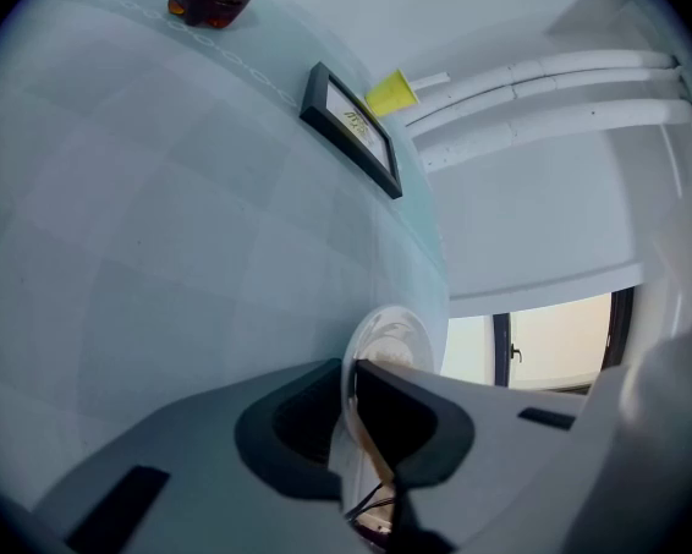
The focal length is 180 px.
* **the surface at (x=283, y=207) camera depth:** 10 centimetres
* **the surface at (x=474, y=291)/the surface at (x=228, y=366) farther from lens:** the surface at (x=474, y=291)
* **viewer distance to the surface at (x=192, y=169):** 6 centimetres
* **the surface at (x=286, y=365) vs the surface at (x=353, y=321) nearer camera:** the surface at (x=286, y=365)
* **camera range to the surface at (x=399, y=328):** 15 centimetres
